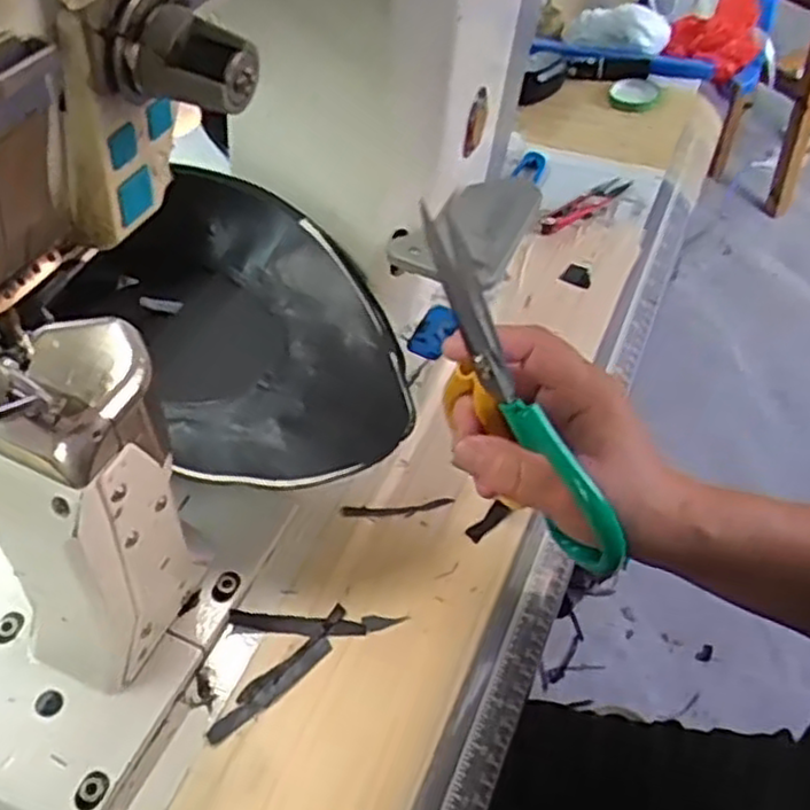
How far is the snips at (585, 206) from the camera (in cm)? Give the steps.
Endpoints: (540, 233), (631, 181)
Actual span: about 8.8 cm
Span in the image = sqrt((631 - 540)^2 + (233 - 181)^2) = 105 px
Focal length: about 810 px
Depth = focal length * actual span / span in the image = 810 * 8.8 / 105 = 67.9 cm
